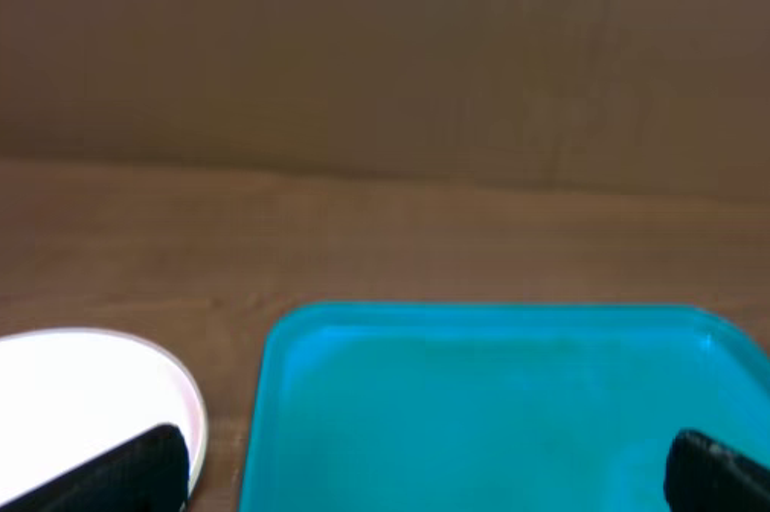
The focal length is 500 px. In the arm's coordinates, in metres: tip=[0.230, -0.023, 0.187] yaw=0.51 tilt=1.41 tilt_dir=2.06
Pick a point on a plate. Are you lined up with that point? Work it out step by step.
Plate: pixel (43, 398)
Where the gripper would land if lowered straight down: below the image
Error right in the image ≈ -0.212 m
Error up in the image ≈ 0.145 m
Image right, in the arm's axes = (cos(yaw), sin(yaw)) = (cos(0.51), sin(0.51)) = (0.873, 0.488)
Image up, in the arm's axes = (-sin(yaw), cos(yaw)) = (-0.488, 0.873)
Move = error right × image right + error up × image up = -0.212 × (0.873, 0.488) + 0.145 × (-0.488, 0.873) = (-0.256, 0.023) m
Goal = tip + move = (0.230, -0.023) + (-0.256, 0.023) = (-0.026, 0.000) m
Distance to move = √((-0.256)² + 0.023²) = 0.257 m
Lined up (within 0.02 m)? 0.257 ≥ 0.02, so no
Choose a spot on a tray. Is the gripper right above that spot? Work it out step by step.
Tray: pixel (502, 412)
Where the gripper would land if lowered straight down: below the image
Error right in the image ≈ 0.082 m
Error up in the image ≈ 0.174 m
Image right, in the arm's axes = (cos(yaw), sin(yaw)) = (cos(0.51), sin(0.51)) = (0.873, 0.488)
Image up, in the arm's axes = (-sin(yaw), cos(yaw)) = (-0.488, 0.873)
Move = error right × image right + error up × image up = 0.082 × (0.873, 0.488) + 0.174 × (-0.488, 0.873) = (-0.013, 0.192) m
Goal = tip + move = (0.230, -0.023) + (-0.013, 0.192) = (0.217, 0.169) m
Distance to move = √((-0.013)² + 0.192²) = 0.192 m
Lined up (within 0.02 m)? 0.192 ≥ 0.02, so no
